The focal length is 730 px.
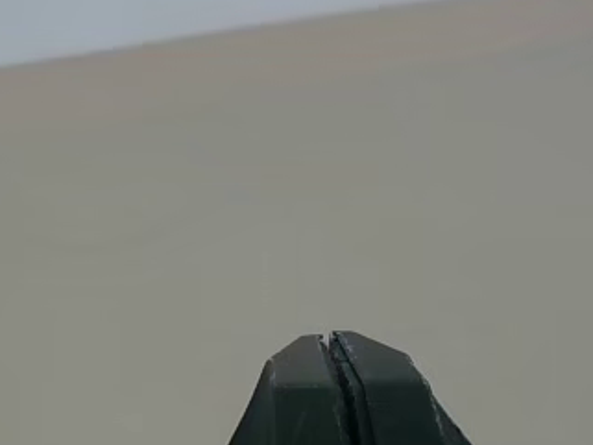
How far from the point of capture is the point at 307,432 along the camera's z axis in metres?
0.07

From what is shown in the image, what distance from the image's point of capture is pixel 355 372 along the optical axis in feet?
0.26

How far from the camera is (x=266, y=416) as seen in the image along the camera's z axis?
0.241 ft

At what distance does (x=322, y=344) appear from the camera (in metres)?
0.09

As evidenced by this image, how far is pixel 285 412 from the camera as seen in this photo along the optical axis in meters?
0.07

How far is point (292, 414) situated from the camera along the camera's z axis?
0.236ft
